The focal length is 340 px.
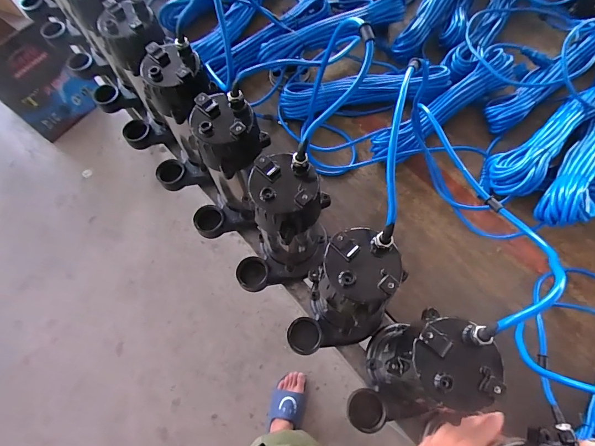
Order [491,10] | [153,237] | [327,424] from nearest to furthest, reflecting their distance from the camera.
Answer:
[491,10] → [327,424] → [153,237]

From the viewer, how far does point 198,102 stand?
460mm

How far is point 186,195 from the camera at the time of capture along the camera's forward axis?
59.79 inches

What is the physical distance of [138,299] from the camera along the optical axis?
1.364m

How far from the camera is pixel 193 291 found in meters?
1.366

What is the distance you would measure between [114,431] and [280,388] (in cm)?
64.4

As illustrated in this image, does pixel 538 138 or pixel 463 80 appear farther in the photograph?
pixel 463 80

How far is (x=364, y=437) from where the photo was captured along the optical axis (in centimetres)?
122.2

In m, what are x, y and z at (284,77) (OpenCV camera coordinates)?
(-0.027, -0.317, 0.747)

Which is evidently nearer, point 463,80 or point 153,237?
point 463,80

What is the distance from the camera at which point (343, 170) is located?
67.7 cm

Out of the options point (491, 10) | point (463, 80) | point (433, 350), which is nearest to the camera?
point (433, 350)

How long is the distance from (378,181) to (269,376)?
938 millimetres

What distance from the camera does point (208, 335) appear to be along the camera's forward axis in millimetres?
1319

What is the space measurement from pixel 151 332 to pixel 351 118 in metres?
1.110

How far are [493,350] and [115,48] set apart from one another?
664 mm

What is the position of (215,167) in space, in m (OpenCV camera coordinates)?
(-0.115, -0.078, 0.485)

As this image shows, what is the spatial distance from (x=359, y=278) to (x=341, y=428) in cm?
110.5

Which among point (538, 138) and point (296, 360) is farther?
point (296, 360)

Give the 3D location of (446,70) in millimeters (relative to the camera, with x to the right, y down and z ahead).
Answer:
(305, -314, 708)

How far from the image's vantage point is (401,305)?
1.907 ft

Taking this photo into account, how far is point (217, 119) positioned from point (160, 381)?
3.831 ft

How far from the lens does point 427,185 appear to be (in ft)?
2.212
